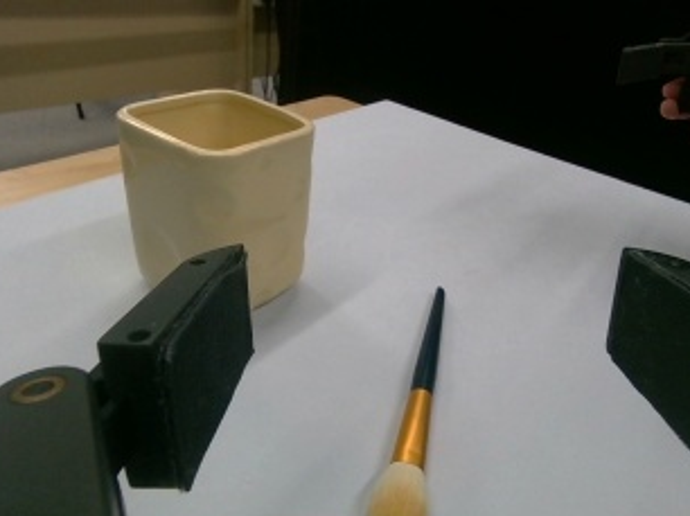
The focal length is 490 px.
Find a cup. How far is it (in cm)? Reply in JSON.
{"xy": [197, 170], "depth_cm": 22.8}
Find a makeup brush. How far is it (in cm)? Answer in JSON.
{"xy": [400, 496], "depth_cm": 20.4}
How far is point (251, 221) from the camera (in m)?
0.257
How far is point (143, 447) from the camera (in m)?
0.069
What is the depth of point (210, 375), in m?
0.080
